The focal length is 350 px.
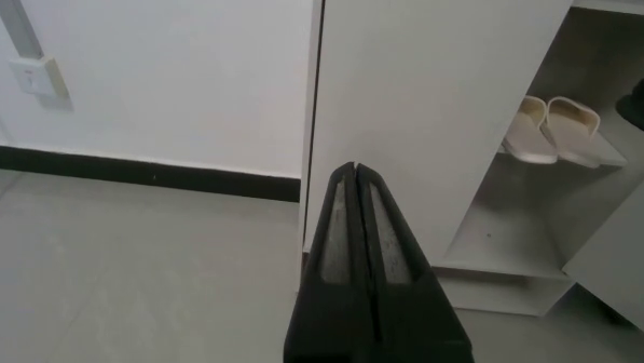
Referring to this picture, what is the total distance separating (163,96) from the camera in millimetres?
697

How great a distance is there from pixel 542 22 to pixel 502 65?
0.158 feet

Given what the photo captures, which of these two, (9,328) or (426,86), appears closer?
(426,86)

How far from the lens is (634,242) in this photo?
48.5cm

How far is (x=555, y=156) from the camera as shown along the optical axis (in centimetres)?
46.6

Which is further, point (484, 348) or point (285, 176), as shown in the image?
point (285, 176)

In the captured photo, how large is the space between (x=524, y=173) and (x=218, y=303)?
2.180 ft

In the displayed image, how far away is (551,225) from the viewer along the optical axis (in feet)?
2.12

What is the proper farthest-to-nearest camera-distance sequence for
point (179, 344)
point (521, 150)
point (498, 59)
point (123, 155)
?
point (123, 155), point (179, 344), point (521, 150), point (498, 59)

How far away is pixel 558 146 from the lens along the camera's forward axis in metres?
0.49

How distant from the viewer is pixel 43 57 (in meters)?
0.66

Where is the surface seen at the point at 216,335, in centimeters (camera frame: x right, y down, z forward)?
(-17.6, 25.6, 58.9)

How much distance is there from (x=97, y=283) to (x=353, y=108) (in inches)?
22.37

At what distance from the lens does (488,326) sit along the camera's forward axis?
0.65m

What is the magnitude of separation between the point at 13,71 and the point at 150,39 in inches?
10.72

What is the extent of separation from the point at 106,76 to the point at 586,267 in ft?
2.94

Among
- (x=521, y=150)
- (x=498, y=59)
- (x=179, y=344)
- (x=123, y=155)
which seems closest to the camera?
(x=498, y=59)

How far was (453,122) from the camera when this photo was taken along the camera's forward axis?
406mm

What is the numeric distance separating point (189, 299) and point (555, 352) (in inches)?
26.06

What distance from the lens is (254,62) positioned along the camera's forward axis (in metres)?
0.64

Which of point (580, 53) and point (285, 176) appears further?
point (285, 176)

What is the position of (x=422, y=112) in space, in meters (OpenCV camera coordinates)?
(0.112, -0.077, 0.399)

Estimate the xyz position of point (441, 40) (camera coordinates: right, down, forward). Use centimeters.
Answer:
(11.7, -13.7, 34.9)
